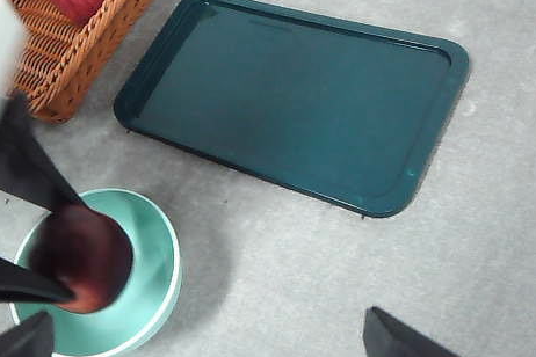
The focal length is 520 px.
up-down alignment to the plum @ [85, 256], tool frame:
68mm down
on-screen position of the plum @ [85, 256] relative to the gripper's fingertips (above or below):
above
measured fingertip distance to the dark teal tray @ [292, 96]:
338mm
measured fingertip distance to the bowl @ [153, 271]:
265mm
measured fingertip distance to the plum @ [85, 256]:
193mm
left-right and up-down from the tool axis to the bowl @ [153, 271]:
41mm left and 116mm down
